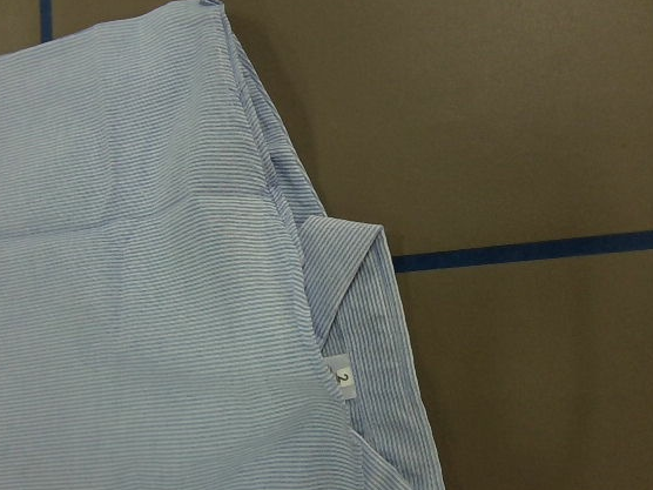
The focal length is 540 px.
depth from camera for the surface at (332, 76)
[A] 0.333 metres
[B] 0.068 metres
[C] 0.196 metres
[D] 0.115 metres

A

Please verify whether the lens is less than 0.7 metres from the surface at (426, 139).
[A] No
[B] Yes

B

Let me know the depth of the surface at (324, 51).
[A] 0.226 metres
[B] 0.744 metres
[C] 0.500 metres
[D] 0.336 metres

D

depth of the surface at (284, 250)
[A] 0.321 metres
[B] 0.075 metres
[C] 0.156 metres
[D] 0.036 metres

A

